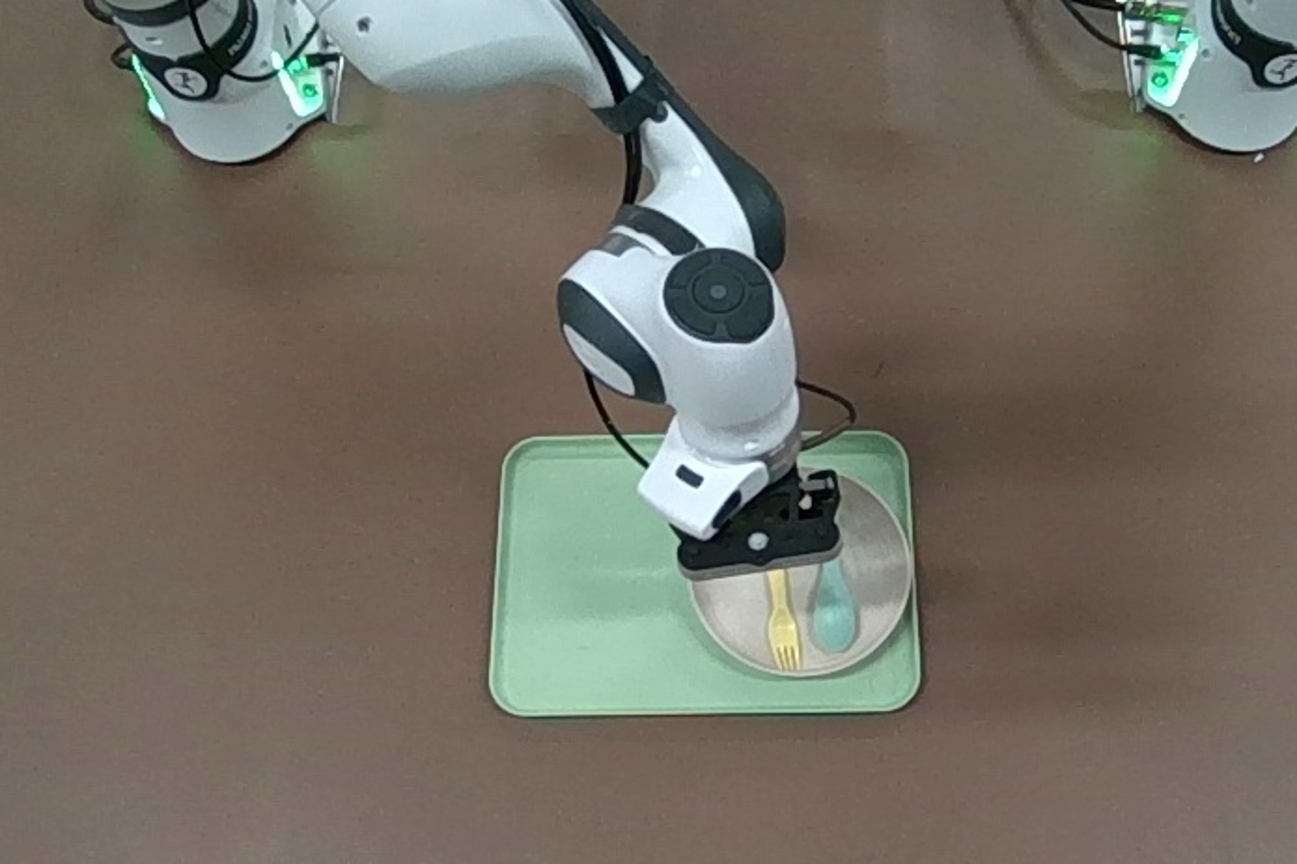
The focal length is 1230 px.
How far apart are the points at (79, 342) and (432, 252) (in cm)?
36.2
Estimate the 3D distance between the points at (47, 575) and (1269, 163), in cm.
128.0
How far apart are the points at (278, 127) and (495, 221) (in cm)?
25.7
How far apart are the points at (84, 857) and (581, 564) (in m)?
0.490
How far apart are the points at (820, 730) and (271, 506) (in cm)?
56.0
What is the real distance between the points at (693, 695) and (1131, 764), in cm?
38.5
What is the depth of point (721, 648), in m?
1.090
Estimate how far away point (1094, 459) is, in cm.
116.8
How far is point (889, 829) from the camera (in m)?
1.047
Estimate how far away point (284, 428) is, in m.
1.196
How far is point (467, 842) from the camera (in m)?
1.051
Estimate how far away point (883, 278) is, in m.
1.243
